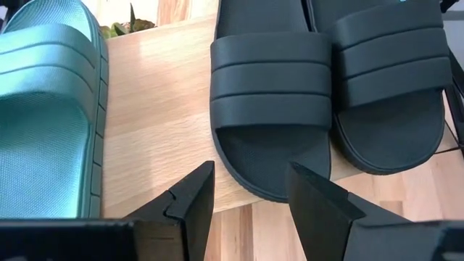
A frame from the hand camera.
Tell me the horizontal and vertical moves to align the end effector with the teal slide at (54, 50). Answer in a sentence.

Adjust 0.147 m left and 0.054 m up.

Give the depth of the teal slide at (54, 50) relative to the camera. Tell me briefly.

About 0.176 m from the camera.

Could you estimate how far the black slide at (271, 104) is from the fingertips of the gripper? Tell me briefly.

Looks like 0.069 m.

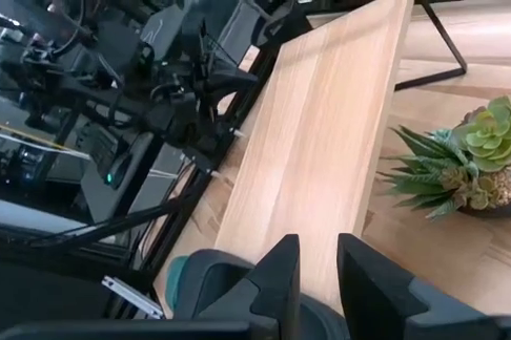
Give the depth of the small succulent at (437, 177) relative to the camera. Tell me briefly.

About 0.301 m from the camera.

